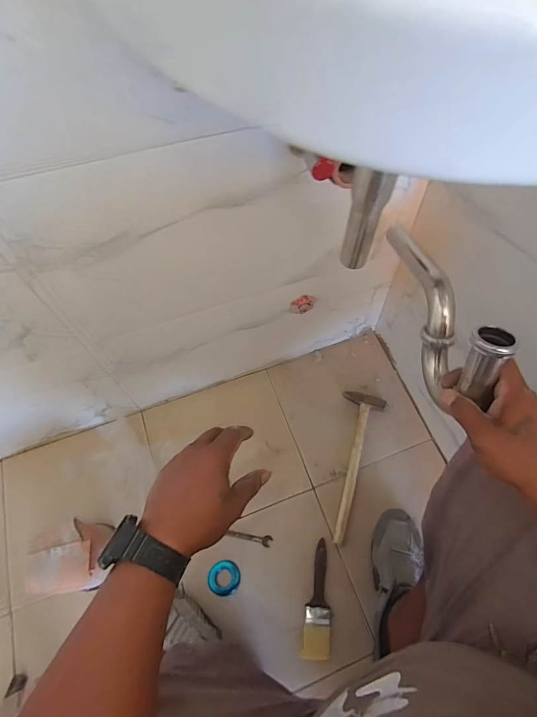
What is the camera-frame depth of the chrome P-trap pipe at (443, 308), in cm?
47.4
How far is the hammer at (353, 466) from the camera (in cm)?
85.5
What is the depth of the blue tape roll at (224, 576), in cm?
76.6
